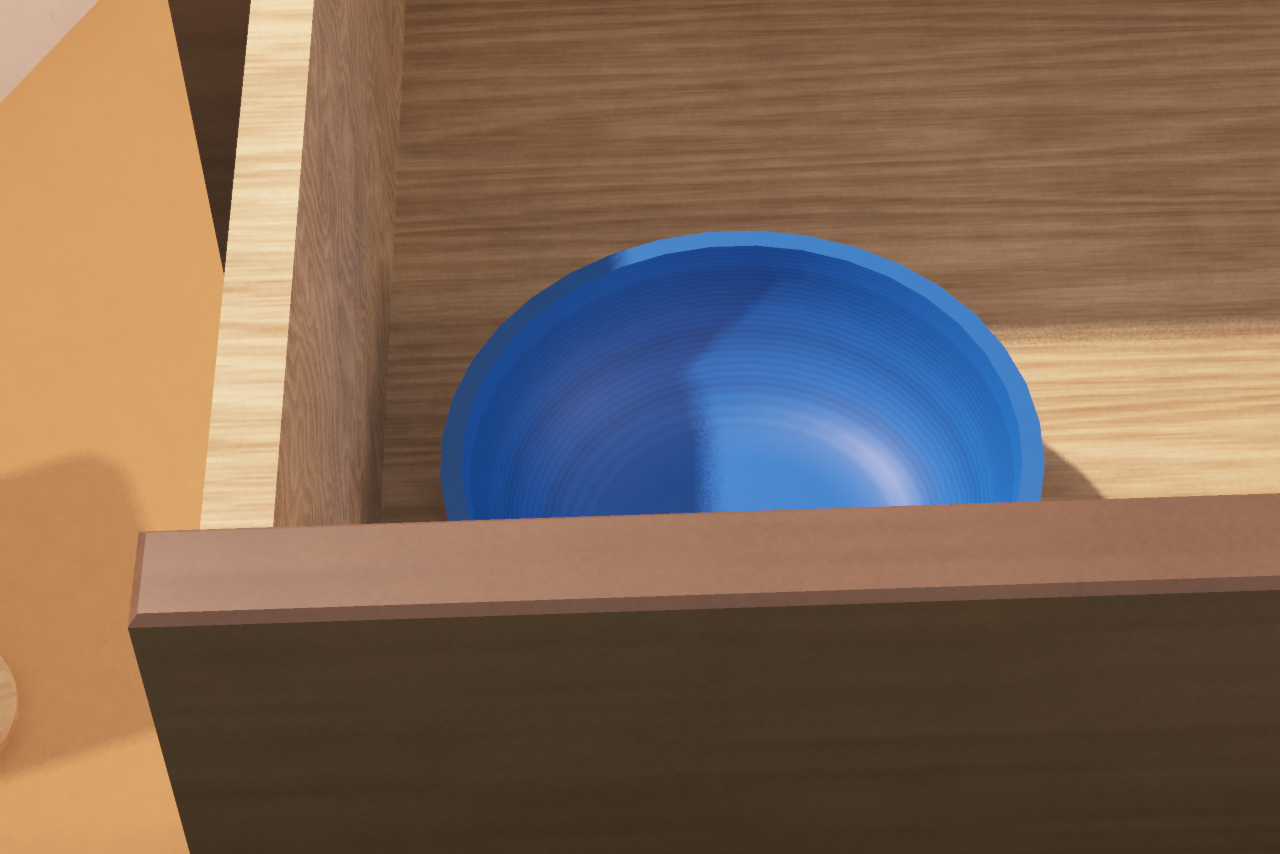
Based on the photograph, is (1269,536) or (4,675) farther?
(4,675)

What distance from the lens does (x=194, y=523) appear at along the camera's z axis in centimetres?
114.2

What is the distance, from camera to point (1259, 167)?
0.489m

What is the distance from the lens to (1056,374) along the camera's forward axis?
0.462 meters

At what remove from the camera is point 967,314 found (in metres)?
0.437

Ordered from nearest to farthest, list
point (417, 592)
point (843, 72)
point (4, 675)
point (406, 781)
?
1. point (417, 592)
2. point (406, 781)
3. point (843, 72)
4. point (4, 675)

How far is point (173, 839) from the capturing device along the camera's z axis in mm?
1053

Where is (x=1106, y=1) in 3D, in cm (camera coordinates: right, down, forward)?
(7.9, -7.2, 51.5)

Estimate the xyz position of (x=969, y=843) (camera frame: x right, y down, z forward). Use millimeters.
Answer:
(36, 45, 333)

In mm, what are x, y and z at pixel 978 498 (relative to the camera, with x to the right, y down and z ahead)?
(48, 10, 431)

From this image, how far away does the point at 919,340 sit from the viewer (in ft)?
1.454

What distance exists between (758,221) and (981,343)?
6.3cm

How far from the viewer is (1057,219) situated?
483 millimetres

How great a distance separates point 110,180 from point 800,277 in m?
0.849

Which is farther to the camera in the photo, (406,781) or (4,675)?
(4,675)

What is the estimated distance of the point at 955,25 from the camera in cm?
51.2

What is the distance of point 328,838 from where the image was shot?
330 mm

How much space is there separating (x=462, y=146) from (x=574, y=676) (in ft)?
0.670

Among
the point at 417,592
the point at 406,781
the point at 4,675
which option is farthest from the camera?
the point at 4,675

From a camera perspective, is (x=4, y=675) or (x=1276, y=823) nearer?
(x=1276, y=823)

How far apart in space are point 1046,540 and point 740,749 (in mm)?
41

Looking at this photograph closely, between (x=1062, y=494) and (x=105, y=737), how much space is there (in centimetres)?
68.9
